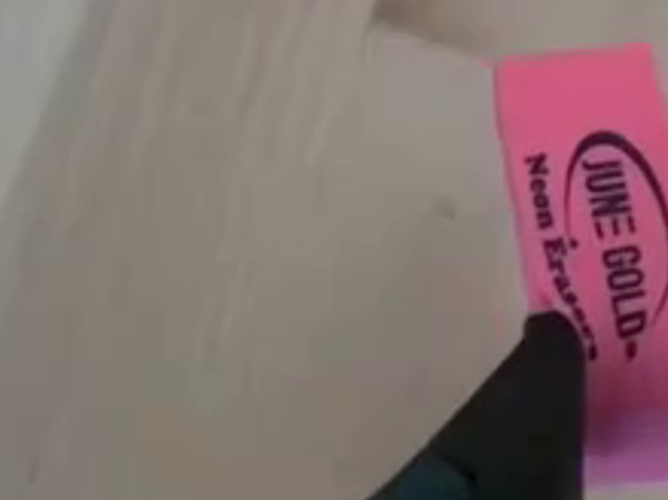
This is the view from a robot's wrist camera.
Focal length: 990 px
How much farther from the viewer is the point at (x=68, y=1) than the pink eraser seen at (x=602, y=227)? Reply in plain English. -> The depth of the point at (x=68, y=1) minus the depth of the pink eraser seen at (x=602, y=227) comes out to 0.071 m.
How much farther from the viewer is the point at (x=376, y=330) than the point at (x=639, y=120)? Reply in plain English. -> The depth of the point at (x=376, y=330) minus the depth of the point at (x=639, y=120) comes out to 0.063 m.
Tell me how far into the scene the point at (x=651, y=172) sits, measured from the camera. Reply in plain English. -> Relative to the camera, the point at (x=651, y=172) sits at a depth of 0.103 m.
The point at (x=648, y=260) is how far from the camera? Reply in plain English. -> The point at (x=648, y=260) lies at roughly 0.101 m from the camera.
